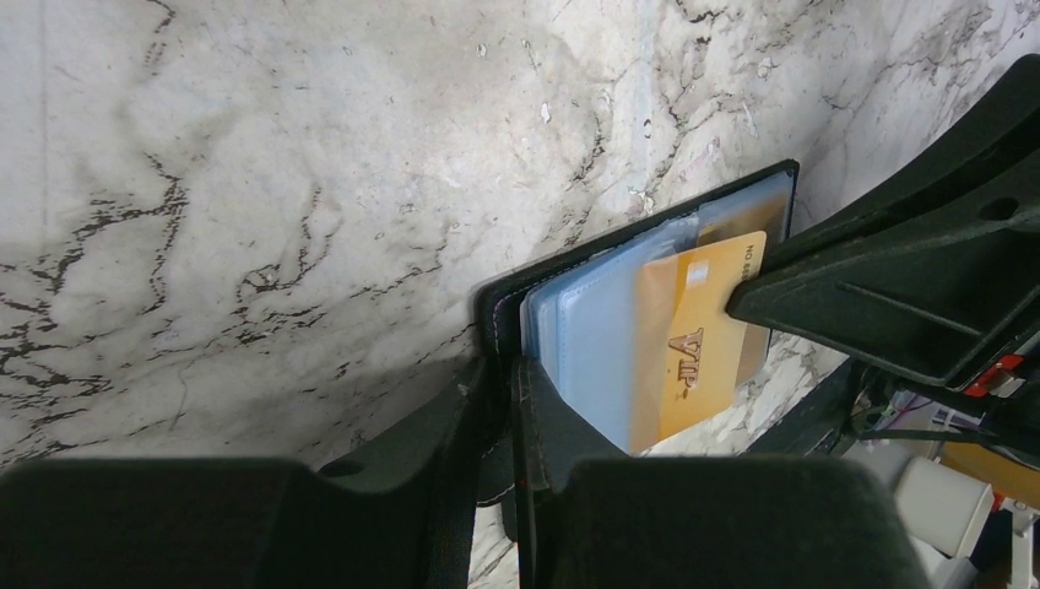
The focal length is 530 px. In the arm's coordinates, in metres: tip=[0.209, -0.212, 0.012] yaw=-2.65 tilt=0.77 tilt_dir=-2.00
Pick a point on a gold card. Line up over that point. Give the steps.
Gold card: at (720, 264)
Where the gripper would land: (497, 366)
Gap right in the image ≈ 0.088 m
Gap up in the image ≈ 0.013 m
Image right, in the arm's axes = (cos(yaw), sin(yaw)) = (cos(-2.65), sin(-2.65)) = (-0.882, -0.472)
Image up, in the arm's axes = (-sin(yaw), cos(yaw)) = (0.472, -0.882)
Move = gap right × image right + gap up × image up = 0.088 × (-0.882, -0.472) + 0.013 × (0.472, -0.882) = (-0.071, -0.053) m
Target = tip + move = (0.209, -0.212) + (-0.071, -0.053) = (0.138, -0.265) m
Distance to move = √((-0.071)² + (-0.053)²) = 0.089 m
Lined up before moving (within 0.02 m)? 0.089 ≥ 0.02, so no
